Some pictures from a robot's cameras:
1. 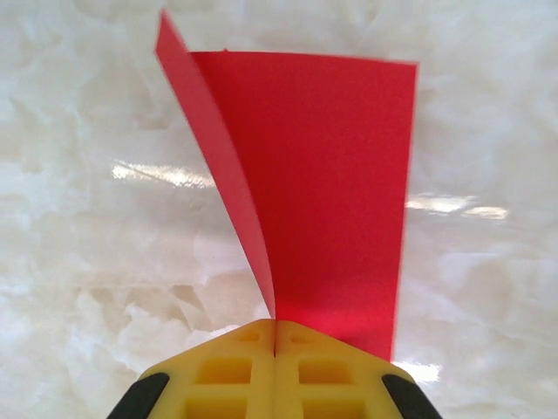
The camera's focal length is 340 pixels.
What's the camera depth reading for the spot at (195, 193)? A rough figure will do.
0.14 m.

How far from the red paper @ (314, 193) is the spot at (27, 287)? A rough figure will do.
0.13 m.

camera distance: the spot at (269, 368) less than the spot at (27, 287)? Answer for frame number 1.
Yes.

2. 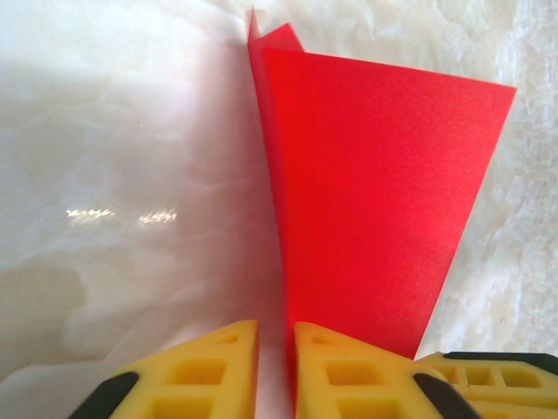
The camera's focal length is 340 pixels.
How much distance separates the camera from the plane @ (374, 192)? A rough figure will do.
0.11 m.

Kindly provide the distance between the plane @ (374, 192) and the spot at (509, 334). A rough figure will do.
0.25 m.

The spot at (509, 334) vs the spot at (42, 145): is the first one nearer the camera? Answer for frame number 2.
No.

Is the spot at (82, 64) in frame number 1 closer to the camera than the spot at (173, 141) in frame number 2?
No.

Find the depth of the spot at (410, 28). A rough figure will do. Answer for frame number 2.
0.17 m.

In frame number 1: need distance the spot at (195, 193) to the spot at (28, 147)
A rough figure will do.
0.07 m.

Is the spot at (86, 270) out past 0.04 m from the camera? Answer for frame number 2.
Yes.

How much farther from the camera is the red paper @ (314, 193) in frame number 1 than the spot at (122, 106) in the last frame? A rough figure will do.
0.03 m.

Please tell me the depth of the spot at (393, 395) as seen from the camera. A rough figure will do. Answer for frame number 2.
0.06 m.

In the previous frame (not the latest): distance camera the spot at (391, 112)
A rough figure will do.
0.12 m.

